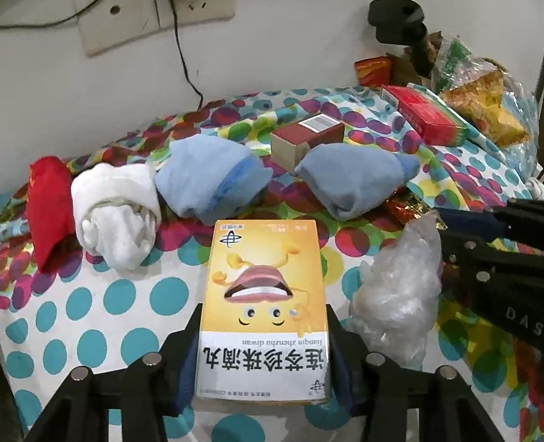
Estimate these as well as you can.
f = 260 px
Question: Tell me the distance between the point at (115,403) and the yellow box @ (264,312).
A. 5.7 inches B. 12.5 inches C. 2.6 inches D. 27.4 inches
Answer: C.

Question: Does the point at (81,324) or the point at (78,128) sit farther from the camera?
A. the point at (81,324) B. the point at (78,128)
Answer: B.

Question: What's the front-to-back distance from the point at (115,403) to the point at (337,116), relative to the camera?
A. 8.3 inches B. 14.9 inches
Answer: A.

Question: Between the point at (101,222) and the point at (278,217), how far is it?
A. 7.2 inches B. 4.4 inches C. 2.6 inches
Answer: B.

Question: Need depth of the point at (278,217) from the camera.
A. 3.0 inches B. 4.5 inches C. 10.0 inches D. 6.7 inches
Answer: D.

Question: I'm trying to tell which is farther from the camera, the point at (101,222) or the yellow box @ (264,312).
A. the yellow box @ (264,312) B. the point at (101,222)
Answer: B.

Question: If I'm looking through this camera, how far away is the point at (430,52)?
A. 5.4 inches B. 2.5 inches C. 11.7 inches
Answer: C.

